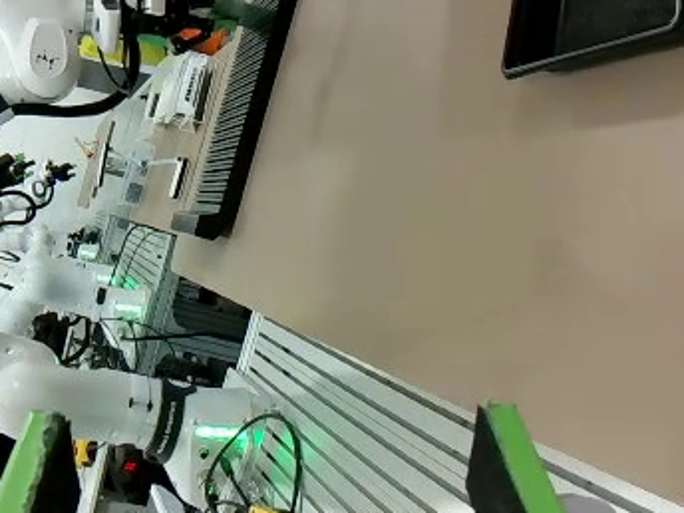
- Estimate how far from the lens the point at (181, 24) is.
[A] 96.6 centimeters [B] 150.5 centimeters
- [A]
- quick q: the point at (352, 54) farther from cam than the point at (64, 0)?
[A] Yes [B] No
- [B]
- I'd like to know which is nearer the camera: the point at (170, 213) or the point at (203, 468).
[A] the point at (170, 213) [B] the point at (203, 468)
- [B]
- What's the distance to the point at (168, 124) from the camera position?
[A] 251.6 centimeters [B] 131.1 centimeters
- [A]
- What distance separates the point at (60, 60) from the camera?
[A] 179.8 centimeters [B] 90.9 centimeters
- [B]
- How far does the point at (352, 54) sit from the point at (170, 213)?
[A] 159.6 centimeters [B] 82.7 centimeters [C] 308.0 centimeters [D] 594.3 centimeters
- [A]
